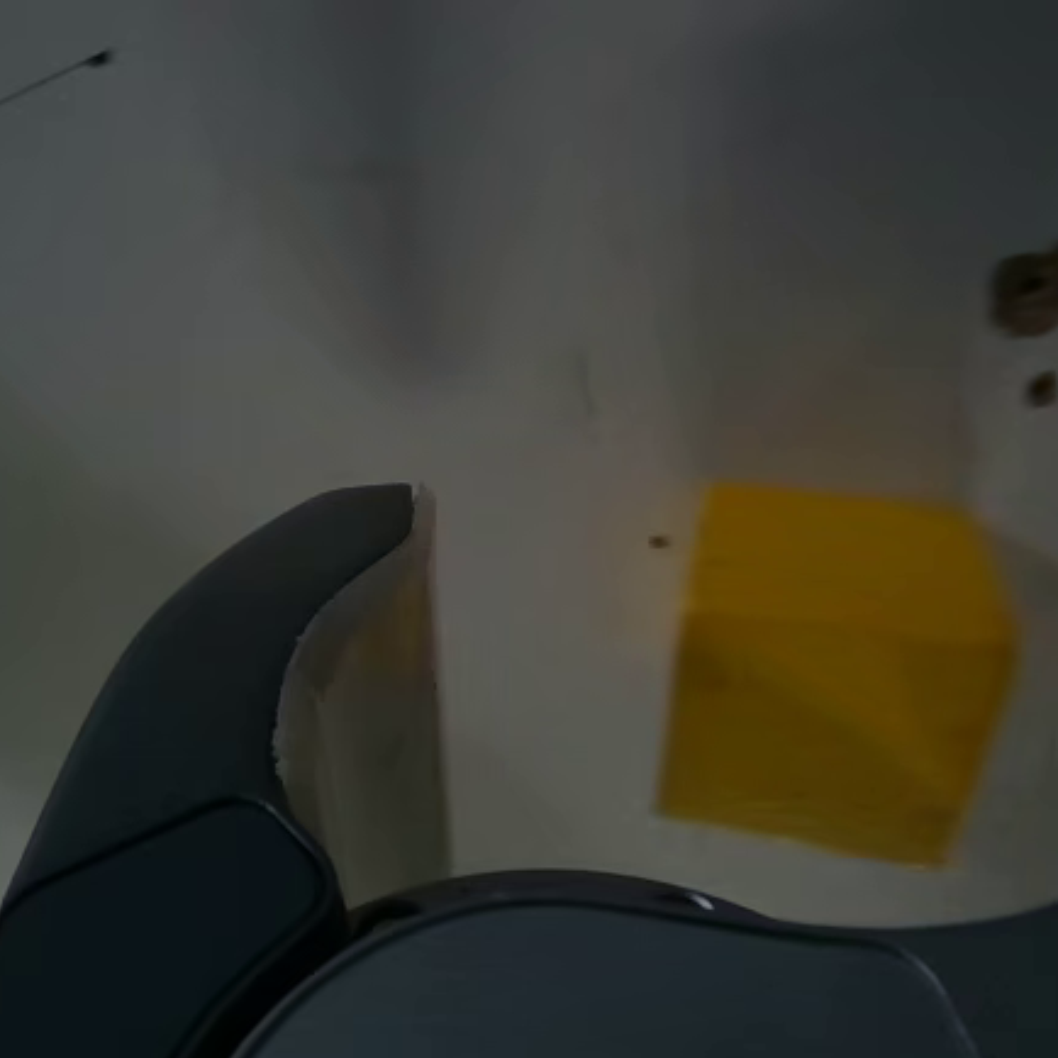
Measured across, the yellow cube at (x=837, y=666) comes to 38 mm.
